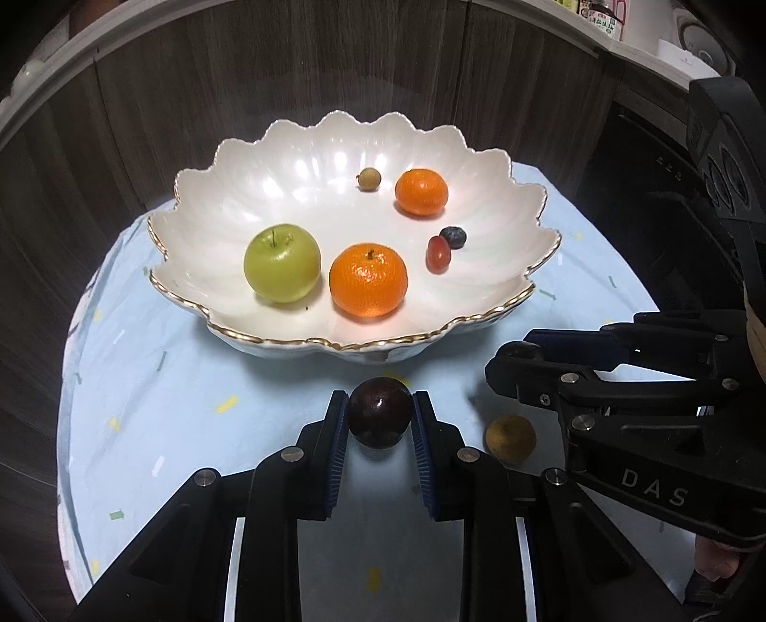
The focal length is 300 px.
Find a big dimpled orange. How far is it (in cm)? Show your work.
Location: (369, 280)
Edges: (329, 287), (407, 274)
Apparent span = √((407 − 329)² + (287 − 274)²) = 79 px
Physical span ≈ 4.6 cm
Distance = focal length × physical span ÷ apparent span = 300 × 4.6 ÷ 79 = 17.5 cm
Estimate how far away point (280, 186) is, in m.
0.250
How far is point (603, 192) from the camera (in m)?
0.513
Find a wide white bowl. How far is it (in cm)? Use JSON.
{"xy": [498, 316], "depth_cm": 12.4}
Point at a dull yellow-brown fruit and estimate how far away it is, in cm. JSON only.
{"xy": [510, 439], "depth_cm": 13.5}
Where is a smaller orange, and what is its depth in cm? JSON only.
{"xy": [422, 192], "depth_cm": 22.4}
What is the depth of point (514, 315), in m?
0.196
